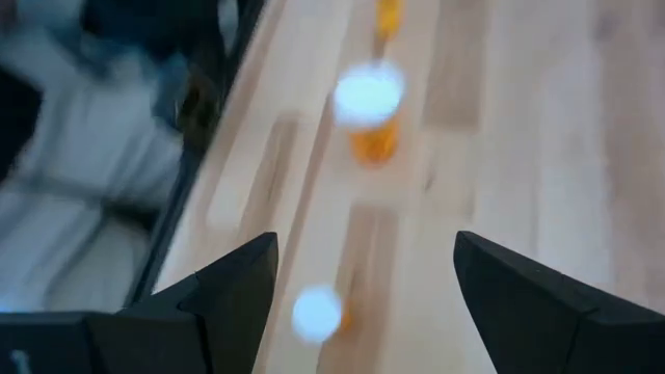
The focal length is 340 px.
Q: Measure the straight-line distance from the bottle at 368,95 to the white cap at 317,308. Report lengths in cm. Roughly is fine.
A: I get 14 centimetres.
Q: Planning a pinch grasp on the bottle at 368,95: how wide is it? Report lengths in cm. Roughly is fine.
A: About 4 centimetres.
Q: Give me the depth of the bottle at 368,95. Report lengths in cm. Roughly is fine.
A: The depth is 22 centimetres.
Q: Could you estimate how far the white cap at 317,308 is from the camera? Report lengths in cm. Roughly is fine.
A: It's about 18 centimetres away.
